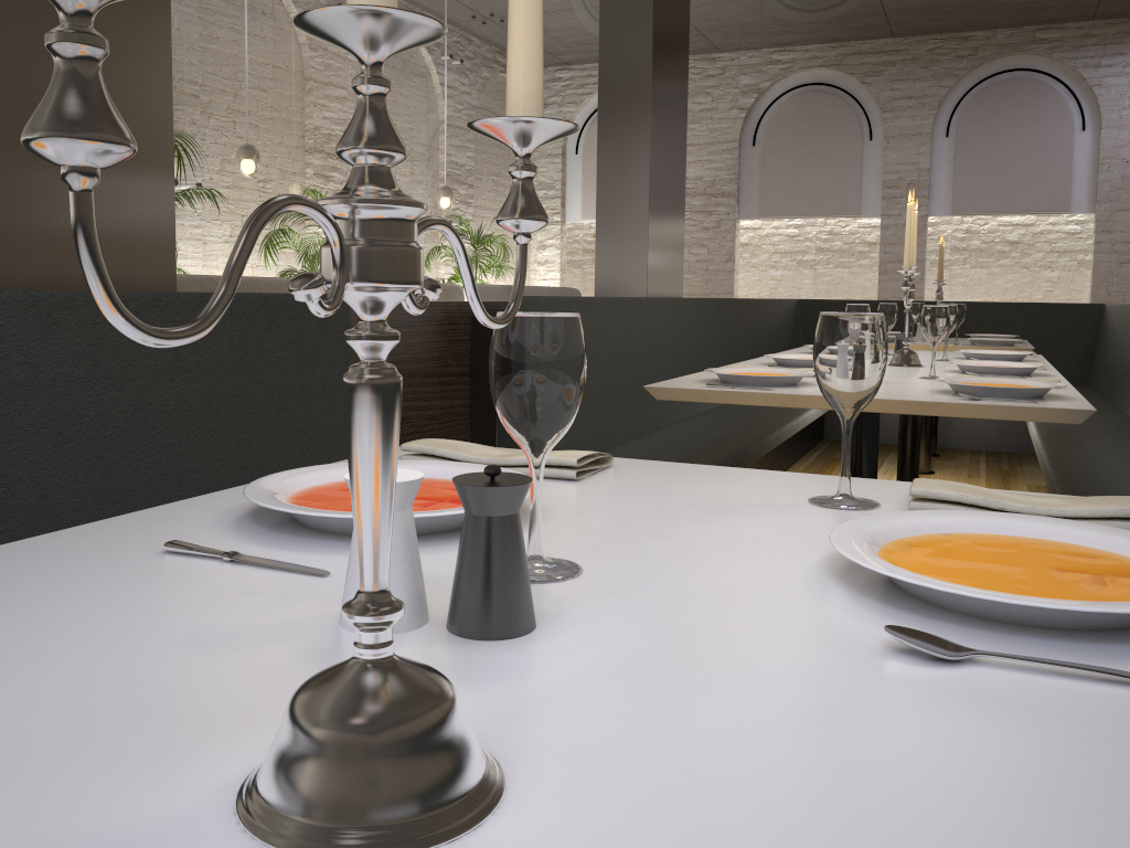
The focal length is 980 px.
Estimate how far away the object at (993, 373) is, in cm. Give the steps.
Edge pixels: (964, 371), (1031, 373)
Physical size: about 21.9 cm
Apparent size = sqrt((1031 - 964)^2 + (373 - 371)^2) = 67 px
Depth = focal length * physical size / apparent size = 980 * 21.9 / 67 = 320.3 cm
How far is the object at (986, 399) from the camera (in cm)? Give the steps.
Edge pixels: (957, 395), (1037, 400)
Physical size: about 19.9 cm
Apparent size = sqrt((1037 - 957)^2 + (400 - 395)^2) = 80 px
Depth = focal length * physical size / apparent size = 980 * 19.9 / 80 = 243.8 cm
